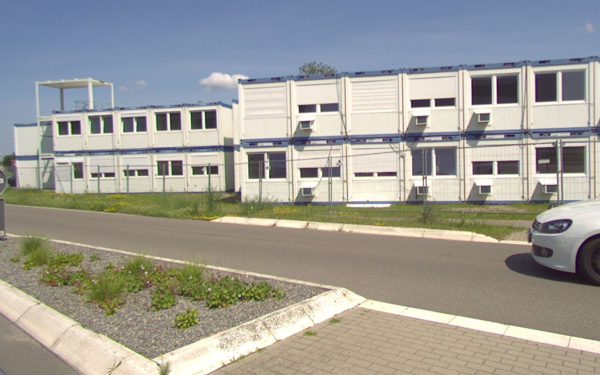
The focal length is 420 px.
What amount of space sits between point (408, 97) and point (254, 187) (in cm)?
780

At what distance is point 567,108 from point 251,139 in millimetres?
13084

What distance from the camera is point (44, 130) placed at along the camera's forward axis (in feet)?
123

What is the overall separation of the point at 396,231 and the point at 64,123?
2898cm

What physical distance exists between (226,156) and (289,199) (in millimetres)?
10002

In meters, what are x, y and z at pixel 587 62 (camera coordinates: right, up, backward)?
(11.15, 4.69, -15.40)

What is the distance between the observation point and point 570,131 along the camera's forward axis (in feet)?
51.6

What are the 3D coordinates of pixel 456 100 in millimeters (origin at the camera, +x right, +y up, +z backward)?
(7331, 3970, -19209)

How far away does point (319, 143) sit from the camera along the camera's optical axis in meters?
18.4

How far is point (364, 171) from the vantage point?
59.0 feet

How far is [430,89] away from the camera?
17018 mm

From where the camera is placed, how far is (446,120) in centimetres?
1693

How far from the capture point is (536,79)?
15979 millimetres

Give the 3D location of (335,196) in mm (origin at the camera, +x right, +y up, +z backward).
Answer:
(1557, -357, -18392)

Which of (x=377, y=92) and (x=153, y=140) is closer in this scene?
(x=377, y=92)

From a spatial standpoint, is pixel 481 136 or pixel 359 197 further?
pixel 359 197

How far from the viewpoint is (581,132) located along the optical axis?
15.6m

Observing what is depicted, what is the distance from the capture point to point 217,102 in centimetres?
2668

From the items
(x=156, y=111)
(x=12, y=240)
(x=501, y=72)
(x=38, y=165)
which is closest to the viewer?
(x=12, y=240)

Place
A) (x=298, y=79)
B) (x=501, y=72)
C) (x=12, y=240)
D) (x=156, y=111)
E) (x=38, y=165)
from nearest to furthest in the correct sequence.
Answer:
(x=12, y=240) → (x=501, y=72) → (x=298, y=79) → (x=156, y=111) → (x=38, y=165)

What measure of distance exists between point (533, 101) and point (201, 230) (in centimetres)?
1352

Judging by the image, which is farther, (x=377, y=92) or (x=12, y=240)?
(x=377, y=92)

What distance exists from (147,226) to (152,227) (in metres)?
0.26
